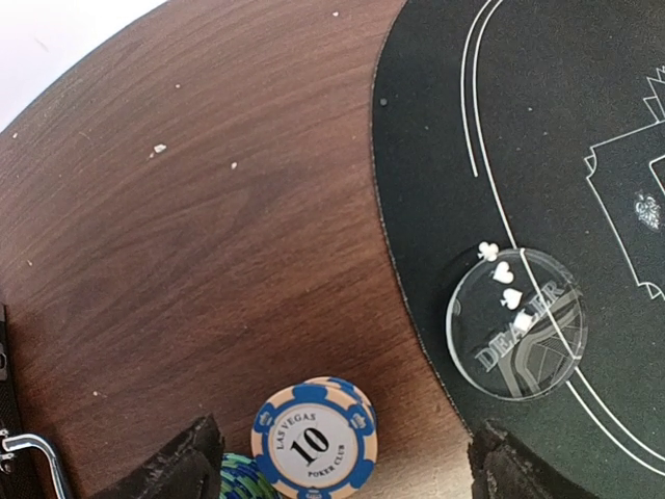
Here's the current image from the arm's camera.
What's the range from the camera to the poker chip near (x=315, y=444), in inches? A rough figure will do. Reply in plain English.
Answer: It's 4 inches away.
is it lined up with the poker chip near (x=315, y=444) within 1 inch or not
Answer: Yes
